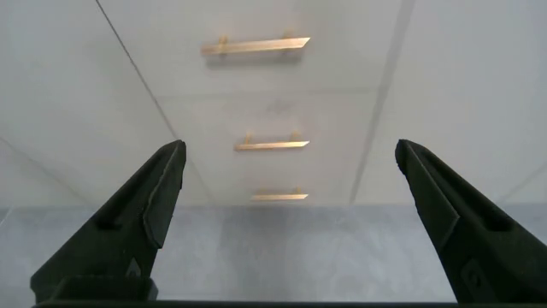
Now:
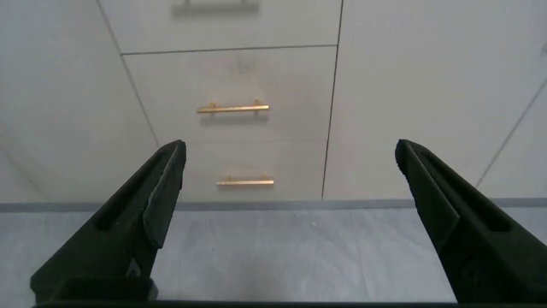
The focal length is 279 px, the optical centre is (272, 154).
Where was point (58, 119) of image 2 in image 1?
[93, 152]
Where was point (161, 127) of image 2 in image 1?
[196, 156]
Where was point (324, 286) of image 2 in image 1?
[353, 282]
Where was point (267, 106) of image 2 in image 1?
[302, 138]
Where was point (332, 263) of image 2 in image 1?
[359, 260]
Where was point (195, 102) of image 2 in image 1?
[229, 136]
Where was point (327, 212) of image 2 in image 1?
[353, 208]
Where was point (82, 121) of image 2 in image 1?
[117, 152]
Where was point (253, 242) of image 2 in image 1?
[284, 240]
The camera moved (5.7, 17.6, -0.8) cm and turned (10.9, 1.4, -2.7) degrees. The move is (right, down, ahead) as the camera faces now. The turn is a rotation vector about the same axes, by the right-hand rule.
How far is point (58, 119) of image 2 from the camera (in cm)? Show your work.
In image 1: (93, 152)
Lens distortion: small
Without the rotation = (93, 152) rotated by (-10.9, -1.4, 2.7) degrees = (80, 197)
Shift in y = 197 - 119 = 78 px
Pixels from centre = 197 - 154 = 43 px
Depth = (focal length * move down - pixels from centre * move ahead) / shift = (279 * 17.6 - 43 * (-0.8)) / 78 = (4910.4 - (-34.4)) / 78 = 4944.8 / 78 = 63.4 cm
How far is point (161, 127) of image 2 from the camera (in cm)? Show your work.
In image 1: (196, 156)
Lens distortion: small
Without the rotation = (196, 156) rotated by (-10.9, -1.4, 2.7) degrees = (186, 206)
Shift in y = 206 - 127 = 79 px
Pixels from centre = 206 - 154 = 52 px
Depth = (focal length * move down - pixels from centre * move ahead) / shift = (279 * 17.6 - 52 * (-0.8)) / 79 = (4910.4 - (-41.6)) / 79 = 4952 / 79 = 62.7 cm
